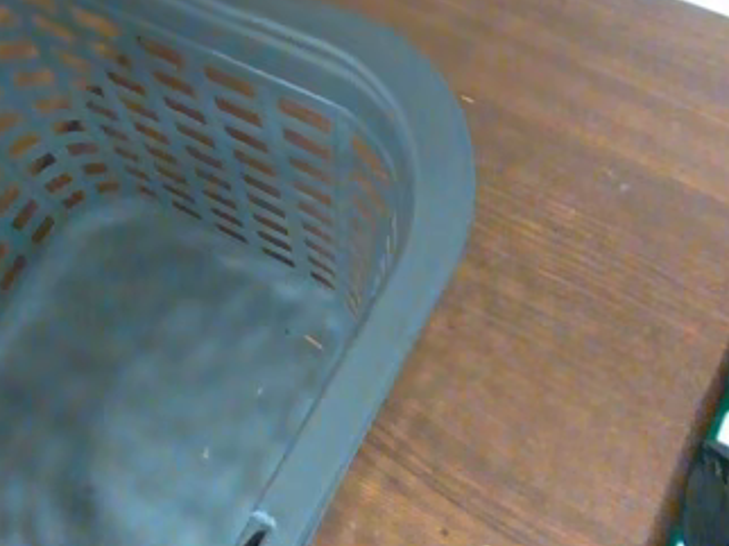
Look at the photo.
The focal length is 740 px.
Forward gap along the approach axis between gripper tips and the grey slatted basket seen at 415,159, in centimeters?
Roughly 13.7 centimeters.
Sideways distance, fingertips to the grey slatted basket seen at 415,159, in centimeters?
Right 2.8 centimeters.
